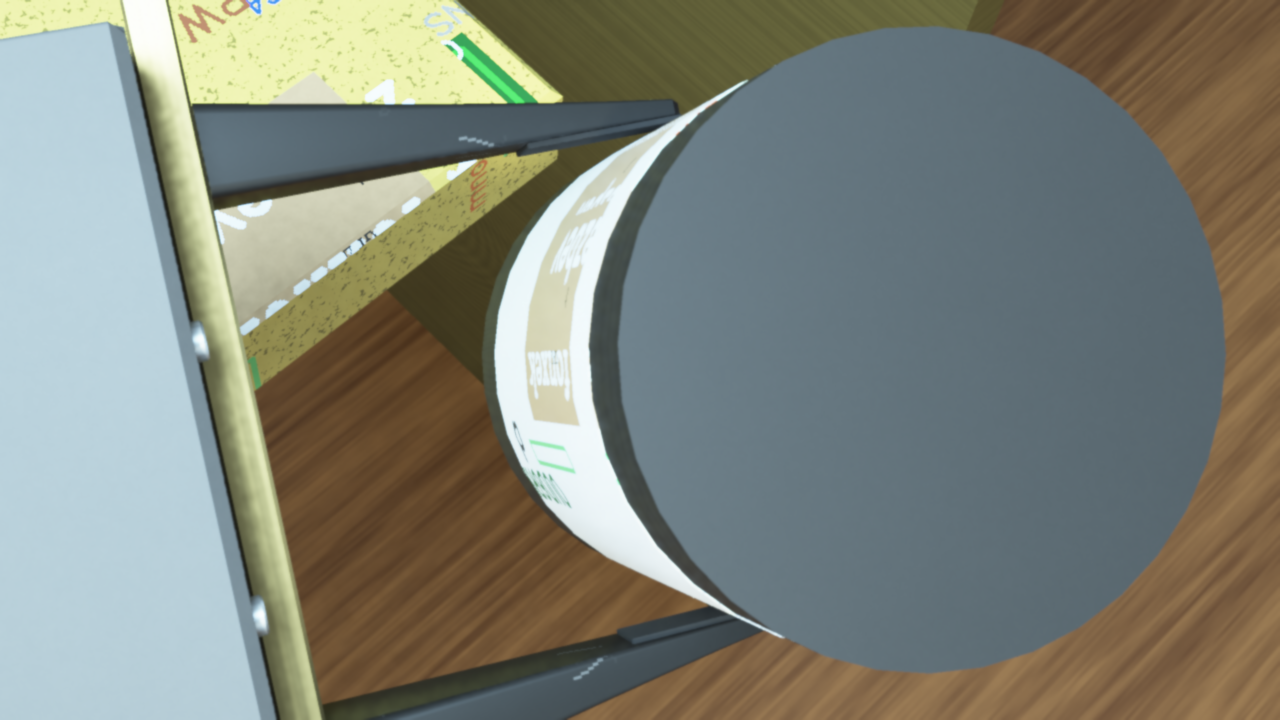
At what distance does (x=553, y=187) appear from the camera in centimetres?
90.2

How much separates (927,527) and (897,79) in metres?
0.046

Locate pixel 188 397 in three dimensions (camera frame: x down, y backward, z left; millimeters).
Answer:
(4, -215, 53)

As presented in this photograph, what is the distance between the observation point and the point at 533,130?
0.243 m

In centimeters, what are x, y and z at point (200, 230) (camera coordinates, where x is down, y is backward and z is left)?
(-1.7, -23.5, 5.6)

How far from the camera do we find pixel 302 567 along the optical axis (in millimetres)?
1103

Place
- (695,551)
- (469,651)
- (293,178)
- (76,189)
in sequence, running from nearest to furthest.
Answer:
(695,551), (76,189), (293,178), (469,651)

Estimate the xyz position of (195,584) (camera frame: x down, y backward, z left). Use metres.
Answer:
(0.026, -0.215, 0.052)

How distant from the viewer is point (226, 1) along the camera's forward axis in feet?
1.385

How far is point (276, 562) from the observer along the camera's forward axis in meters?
0.236

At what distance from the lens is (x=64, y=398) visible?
212 mm

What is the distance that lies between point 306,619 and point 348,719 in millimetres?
873

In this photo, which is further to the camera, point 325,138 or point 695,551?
point 325,138

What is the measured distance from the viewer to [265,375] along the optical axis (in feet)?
1.338

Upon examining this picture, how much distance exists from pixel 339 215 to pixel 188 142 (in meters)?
0.165

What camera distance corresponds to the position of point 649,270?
184 millimetres

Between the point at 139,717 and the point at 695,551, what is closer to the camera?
the point at 695,551

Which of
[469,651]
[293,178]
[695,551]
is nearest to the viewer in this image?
[695,551]

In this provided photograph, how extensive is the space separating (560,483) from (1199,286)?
84mm

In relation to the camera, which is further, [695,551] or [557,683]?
[557,683]

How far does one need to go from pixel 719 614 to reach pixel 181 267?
3.36 inches

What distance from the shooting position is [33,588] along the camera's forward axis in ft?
0.693

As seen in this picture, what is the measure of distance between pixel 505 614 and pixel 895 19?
0.578 m
